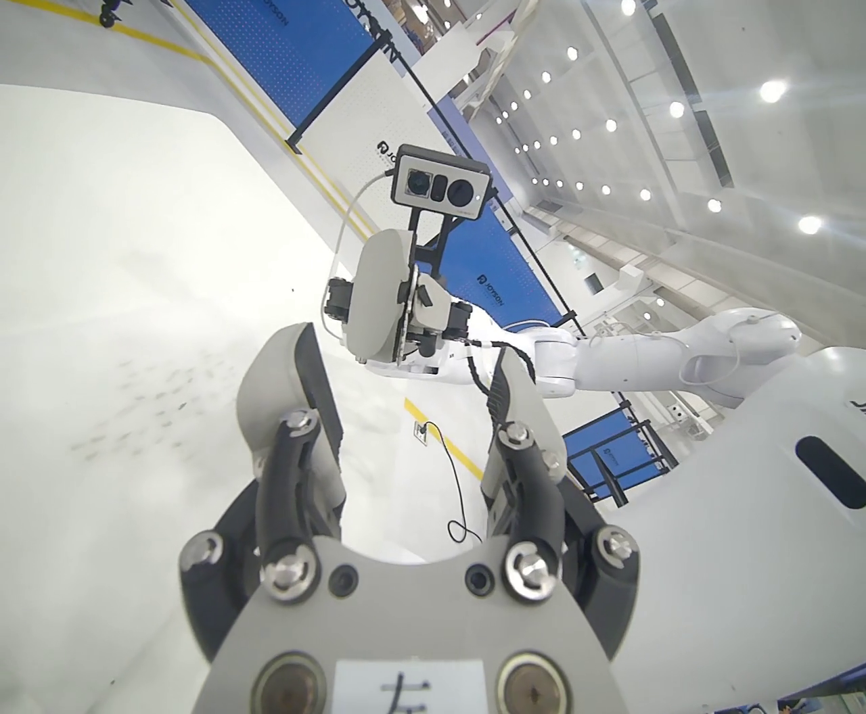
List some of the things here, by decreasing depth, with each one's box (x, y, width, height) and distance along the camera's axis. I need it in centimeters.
1. blue partition panel: [440, 206, 121, 120], 300.7 cm
2. blue partition panel: [564, 412, 96, 86], 269.6 cm
3. white partition panel: [304, 53, 149, 188], 257.6 cm
4. blue partition panel: [187, 0, 185, 126], 228.1 cm

